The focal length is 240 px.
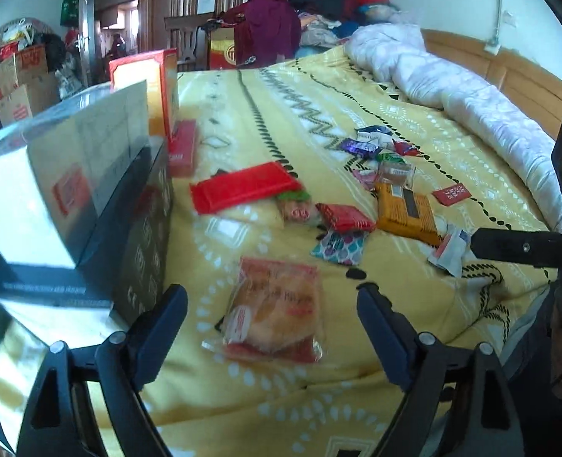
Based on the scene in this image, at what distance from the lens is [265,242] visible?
0.20 m

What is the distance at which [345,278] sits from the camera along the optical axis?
0.574ft

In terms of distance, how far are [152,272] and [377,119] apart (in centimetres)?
61.0

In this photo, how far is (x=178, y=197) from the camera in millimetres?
238

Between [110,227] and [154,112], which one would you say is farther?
[154,112]

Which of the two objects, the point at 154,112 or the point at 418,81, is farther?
the point at 418,81

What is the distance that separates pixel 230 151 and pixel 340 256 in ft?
0.72

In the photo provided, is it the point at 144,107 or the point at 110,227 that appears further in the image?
the point at 144,107

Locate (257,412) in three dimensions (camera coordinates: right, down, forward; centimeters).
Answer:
(-1.1, 10.2, 10.2)

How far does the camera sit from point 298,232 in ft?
0.72

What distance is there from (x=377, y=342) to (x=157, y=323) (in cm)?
8.5

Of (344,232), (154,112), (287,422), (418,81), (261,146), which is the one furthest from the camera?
(418,81)

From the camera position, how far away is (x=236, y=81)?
710 millimetres

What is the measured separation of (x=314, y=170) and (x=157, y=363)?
0.29 meters

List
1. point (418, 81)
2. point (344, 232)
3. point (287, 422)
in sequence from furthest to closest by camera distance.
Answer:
point (418, 81) > point (344, 232) > point (287, 422)

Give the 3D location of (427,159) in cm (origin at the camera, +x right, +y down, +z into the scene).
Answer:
(30.8, -14.3, 41.2)

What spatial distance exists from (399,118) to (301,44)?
118.0 centimetres

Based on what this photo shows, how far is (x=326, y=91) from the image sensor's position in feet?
2.27

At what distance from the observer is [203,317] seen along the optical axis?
14.0cm

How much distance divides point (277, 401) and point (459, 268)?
7.95 inches

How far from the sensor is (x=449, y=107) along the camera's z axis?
1.688 feet

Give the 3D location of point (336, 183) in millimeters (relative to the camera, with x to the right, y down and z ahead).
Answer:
(72, -57, 295)

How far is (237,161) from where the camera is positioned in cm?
30.4
